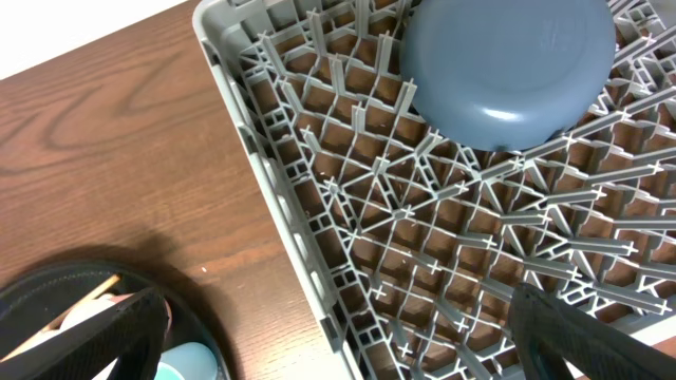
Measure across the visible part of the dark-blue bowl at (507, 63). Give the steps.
Actual size: about 18.4 cm
Edges: (404, 76), (607, 76)
Size in the image = 607 - 404 = 203 px
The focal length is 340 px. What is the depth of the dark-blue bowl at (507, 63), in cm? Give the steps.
Distance = focal length * actual size / size in the image = 340 * 18.4 / 203 = 30.8 cm
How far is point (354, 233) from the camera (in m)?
0.384
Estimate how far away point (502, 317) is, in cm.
37.0
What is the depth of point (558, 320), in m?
0.075
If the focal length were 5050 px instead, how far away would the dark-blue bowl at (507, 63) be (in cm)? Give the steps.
Distance = focal length * actual size / size in the image = 5050 * 18.4 / 203 = 457.7 cm
